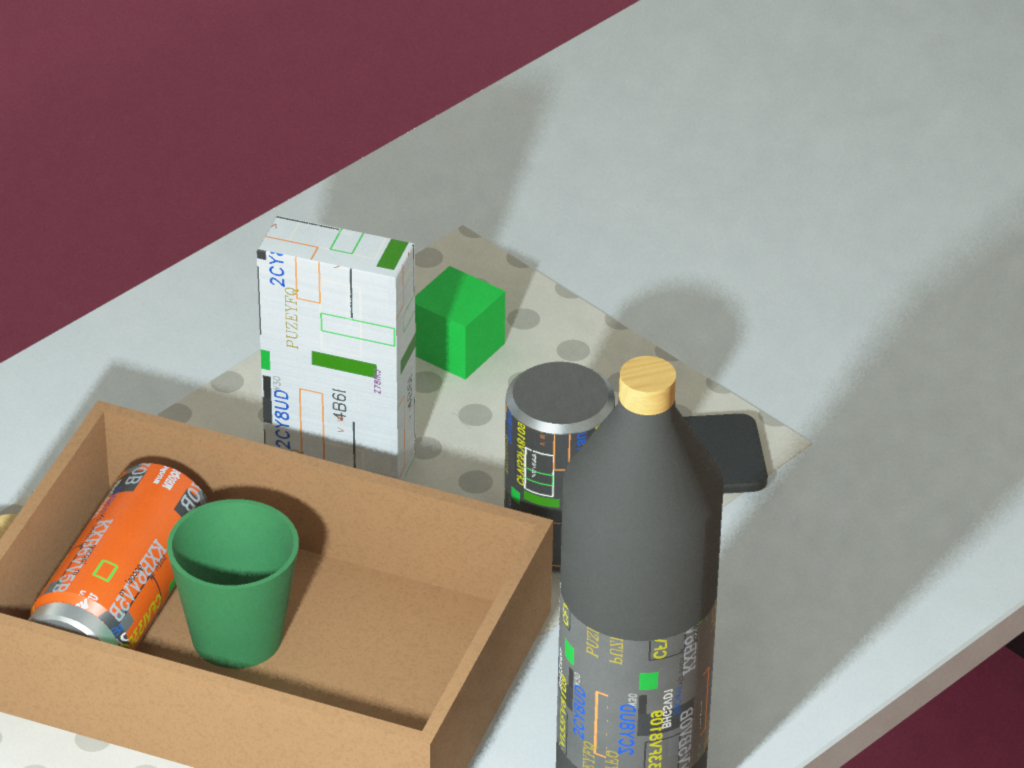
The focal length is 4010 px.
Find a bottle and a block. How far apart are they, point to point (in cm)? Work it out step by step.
Bottle: pixel (638, 584), depth ≈ 218.4 cm
Block: pixel (459, 322), depth ≈ 258.7 cm
Gap across the image ≈ 18.1 cm
Depth gap = 258.7 - 218.4 = 40.3 cm
Straight-line distance = sqrt(gap across the image^2 + depth gap^2) = sqrt(18.1^2 + 40.3^2) = 44.2 cm
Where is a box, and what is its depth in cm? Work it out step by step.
Location: (338, 345)
Opposite edges: (260, 348), (414, 347)
Size in the image = sqrt((414 - 260)^2 + (348 - 347)^2) = 154 px
Physical size ≈ 9.6 cm
Depth = focal length * physical size / size in the image = 4010 * 9.6 / 154 = 250.0 cm
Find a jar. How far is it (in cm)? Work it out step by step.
Location: (121, 559)
Opposite edges: (82, 532), (172, 589)
Size in the image = sqrt((172 - 82)^2 + (589 - 532)^2) = 107 px
Physical size ≈ 6.4 cm
Depth = focal length * physical size / size in the image = 4010 * 6.4 / 107 = 239.9 cm
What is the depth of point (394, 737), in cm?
226.6
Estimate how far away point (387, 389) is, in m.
2.476
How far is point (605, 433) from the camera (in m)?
2.164
